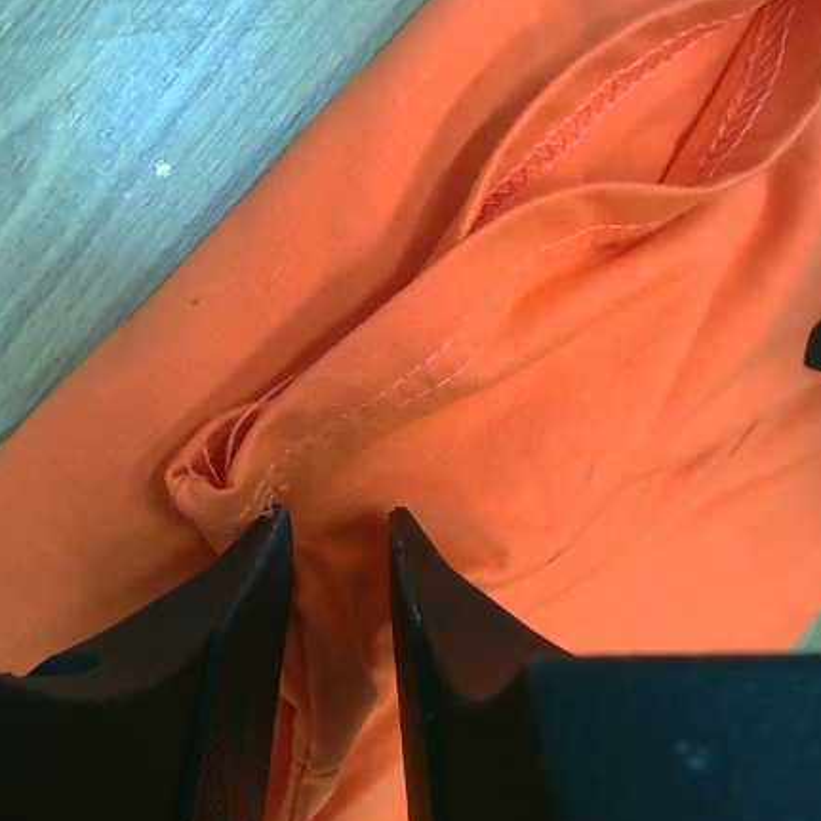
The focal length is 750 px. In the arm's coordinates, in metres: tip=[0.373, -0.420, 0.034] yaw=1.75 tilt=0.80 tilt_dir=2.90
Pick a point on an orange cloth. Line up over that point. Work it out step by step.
Orange cloth: pixel (511, 305)
Where the gripper would land: (334, 522)
Error right in the image ≈ 0.034 m
Error up in the image ≈ 0.043 m
Image right, in the arm's axes = (cos(yaw), sin(yaw)) = (cos(1.75), sin(1.75)) = (-0.178, 0.984)
Image up, in the arm's axes = (-sin(yaw), cos(yaw)) = (-0.984, -0.178)
Move = error right × image right + error up × image up = 0.034 × (-0.178, 0.984) + 0.043 × (-0.984, -0.178) = (-0.048, 0.026) m
Target = tip + move = (0.373, -0.420) + (-0.048, 0.026) = (0.325, -0.394) m
Length of the move = √((-0.048)² + 0.026²) = 0.055 m
Lined up already (within 0.02 m)? 0.055 ≥ 0.02, so no
